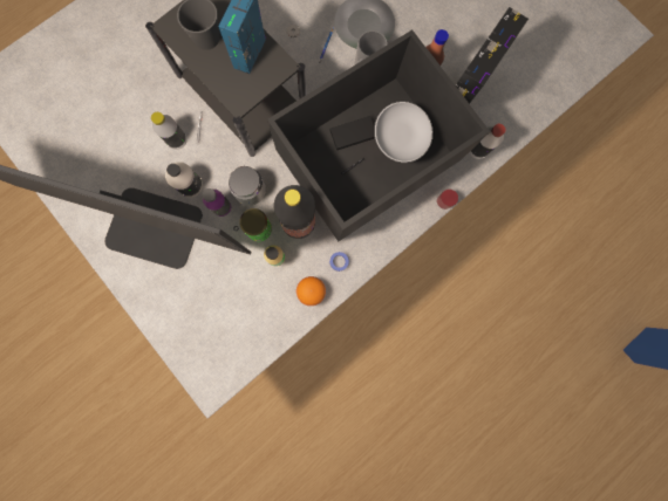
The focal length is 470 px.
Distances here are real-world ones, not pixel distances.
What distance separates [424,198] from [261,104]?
506mm

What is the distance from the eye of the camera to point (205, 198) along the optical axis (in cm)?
108.2

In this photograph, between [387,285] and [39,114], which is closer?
[39,114]

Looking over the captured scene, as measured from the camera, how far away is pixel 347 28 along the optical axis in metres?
1.292

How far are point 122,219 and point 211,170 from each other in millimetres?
260

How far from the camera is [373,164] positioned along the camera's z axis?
125.6 centimetres

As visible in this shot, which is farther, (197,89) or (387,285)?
(387,285)

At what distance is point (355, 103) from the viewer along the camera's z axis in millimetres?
1268

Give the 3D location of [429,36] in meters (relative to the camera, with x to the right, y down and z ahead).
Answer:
(0.269, -0.605, 1.303)

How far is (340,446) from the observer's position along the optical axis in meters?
1.962

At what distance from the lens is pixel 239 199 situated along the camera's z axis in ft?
3.835

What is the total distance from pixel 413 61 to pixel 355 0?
0.318 metres

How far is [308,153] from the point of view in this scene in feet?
4.111

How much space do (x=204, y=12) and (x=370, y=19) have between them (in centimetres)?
51.6

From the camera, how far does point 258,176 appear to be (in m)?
1.140

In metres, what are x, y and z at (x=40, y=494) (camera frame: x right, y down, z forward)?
(-1.148, 0.949, 1.903)
